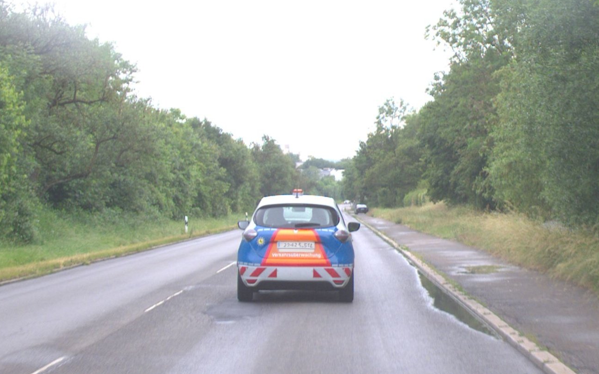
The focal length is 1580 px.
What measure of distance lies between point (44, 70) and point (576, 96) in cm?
3399

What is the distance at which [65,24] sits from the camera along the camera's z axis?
58.8m

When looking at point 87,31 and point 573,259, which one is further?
point 87,31

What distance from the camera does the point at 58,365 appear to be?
13.8 meters

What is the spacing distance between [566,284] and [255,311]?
626 cm

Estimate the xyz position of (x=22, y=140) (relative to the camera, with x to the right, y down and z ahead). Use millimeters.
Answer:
(-8756, -1458, 50430)

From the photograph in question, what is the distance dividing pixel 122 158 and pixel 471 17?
17.3m

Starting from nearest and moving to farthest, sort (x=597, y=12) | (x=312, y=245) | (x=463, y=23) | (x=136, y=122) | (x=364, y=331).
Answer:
(x=364, y=331), (x=312, y=245), (x=597, y=12), (x=136, y=122), (x=463, y=23)

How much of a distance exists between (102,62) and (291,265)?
46778mm

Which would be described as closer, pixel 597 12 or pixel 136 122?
pixel 597 12

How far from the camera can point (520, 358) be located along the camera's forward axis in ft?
48.6

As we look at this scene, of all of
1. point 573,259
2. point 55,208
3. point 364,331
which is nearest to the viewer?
point 364,331

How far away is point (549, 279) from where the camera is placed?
2641cm

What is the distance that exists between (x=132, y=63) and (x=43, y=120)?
17635 millimetres

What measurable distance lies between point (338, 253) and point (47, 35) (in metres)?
36.6

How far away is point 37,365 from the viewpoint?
45.7ft

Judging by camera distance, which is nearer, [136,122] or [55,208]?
[55,208]

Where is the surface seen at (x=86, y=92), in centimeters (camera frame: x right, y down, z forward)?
(-929, -410, 6945)

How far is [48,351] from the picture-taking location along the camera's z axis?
15.3m

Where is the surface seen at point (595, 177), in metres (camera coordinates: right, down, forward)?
(5.87, -0.19, 31.25)

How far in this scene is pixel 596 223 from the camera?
26.5 m

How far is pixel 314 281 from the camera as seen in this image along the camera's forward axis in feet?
72.0

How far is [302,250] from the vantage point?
2194 cm
